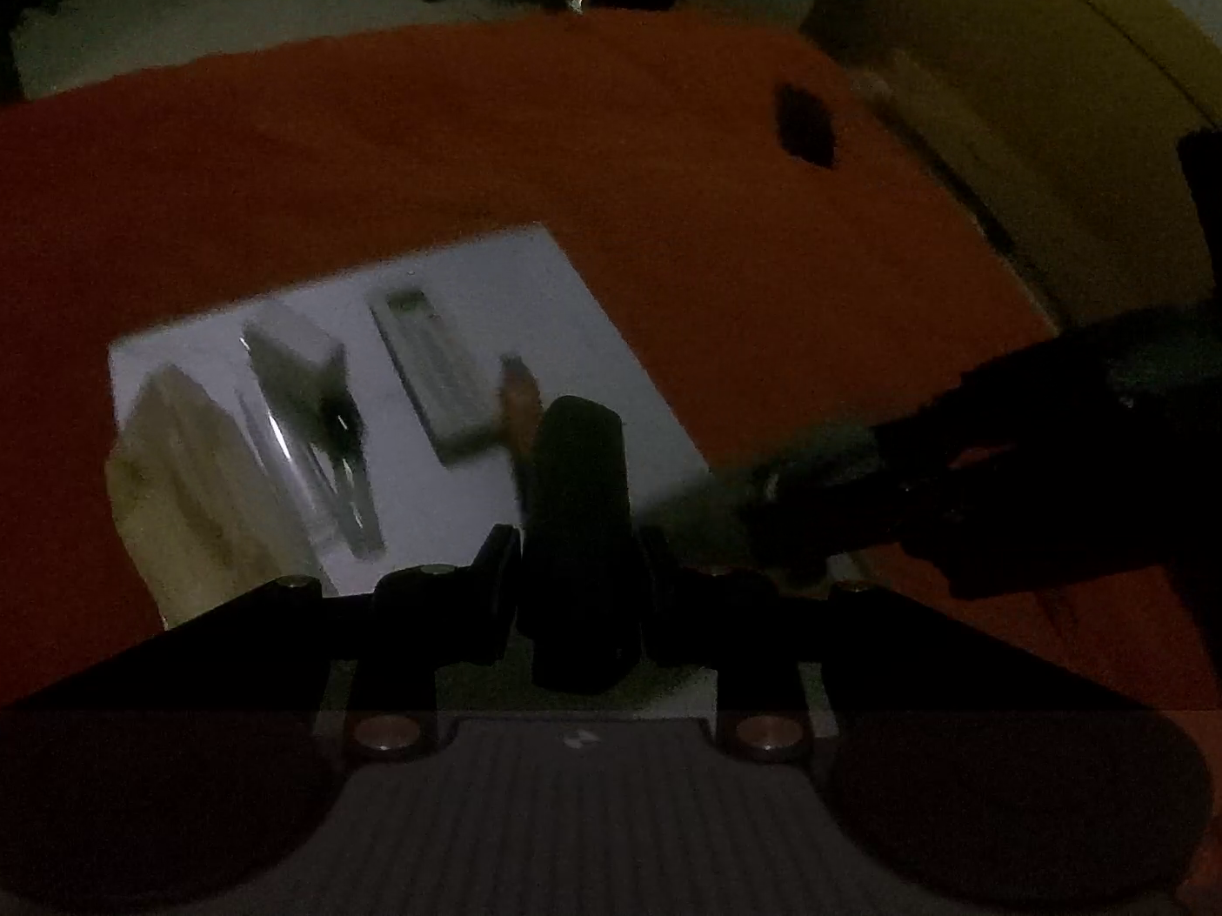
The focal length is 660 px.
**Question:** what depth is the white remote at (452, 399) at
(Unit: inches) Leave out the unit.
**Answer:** 15.5

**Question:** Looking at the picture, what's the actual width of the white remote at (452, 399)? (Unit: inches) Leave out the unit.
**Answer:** 1.8

